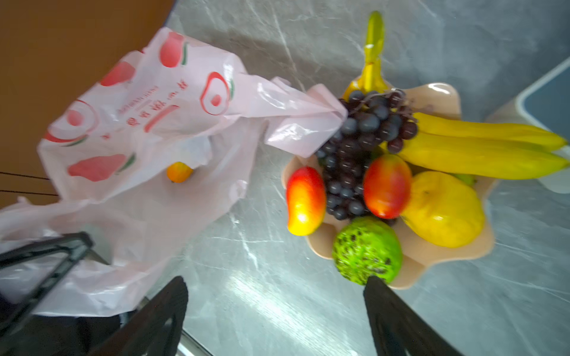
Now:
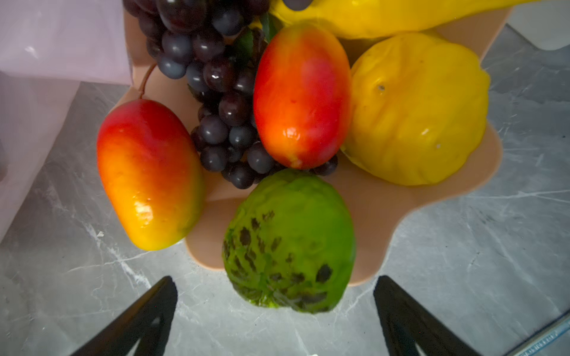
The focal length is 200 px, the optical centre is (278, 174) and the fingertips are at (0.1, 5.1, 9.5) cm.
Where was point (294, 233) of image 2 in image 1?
[376, 242]
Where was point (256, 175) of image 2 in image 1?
[350, 215]
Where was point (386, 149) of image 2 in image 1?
[424, 221]
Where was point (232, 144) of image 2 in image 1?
[340, 196]
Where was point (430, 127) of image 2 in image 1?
[444, 216]
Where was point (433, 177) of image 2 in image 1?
[448, 243]
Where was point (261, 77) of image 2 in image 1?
[369, 172]
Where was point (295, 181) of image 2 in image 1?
[377, 222]
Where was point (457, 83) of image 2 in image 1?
[461, 201]
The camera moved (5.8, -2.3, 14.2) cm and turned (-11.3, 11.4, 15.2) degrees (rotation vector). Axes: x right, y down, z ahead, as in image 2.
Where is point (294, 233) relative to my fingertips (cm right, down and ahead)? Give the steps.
Match in image 1: (376, 242)
Lens distortion: small, but non-square pixels can throw off triangulation
Depth by eye: about 8.1 cm
Right of the camera: about 0.6 cm
Down from the camera: about 2.2 cm
From the fingertips = (right, down, depth) - fingertips = (0.6, 2.2, 8.1) - (0.1, 5.1, 9.5) = (0.5, -2.9, -1.4) cm
Would the fingertips close on that exact spot? no
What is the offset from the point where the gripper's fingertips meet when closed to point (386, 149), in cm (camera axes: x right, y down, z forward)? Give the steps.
Match in image 1: (424, 221)
Lens distortion: small
Without the rotation = (424, 221) rotated by (11.3, -11.4, -15.2) degrees = (371, 148)
Shift in x = 371 - 386 = -15 px
Pixels from centre = 371 - 278 = 93 px
Depth = (focal length * move right - pixels from centre * move ahead) / shift = (200 * 5.8 - 93 * 14.2) / (-15) = (1160 - 1320.6) / (-15) = -160.6 / (-15) = 10.7 cm
Right of the camera = (x - centre x) * depth / focal length = (386 - 278) * 10.7 / 200 = 5.8 cm
Down from the camera = (y - centre y) * depth / focal length = (149 - 174) * 10.7 / 200 = -1.3 cm
From the fingertips = (right, down, depth) - fingertips = (5.8, -1.3, 10.7) - (0.1, 5.1, 9.5) = (5.7, -6.4, 1.2) cm
Would the fingertips close on that exact spot? no
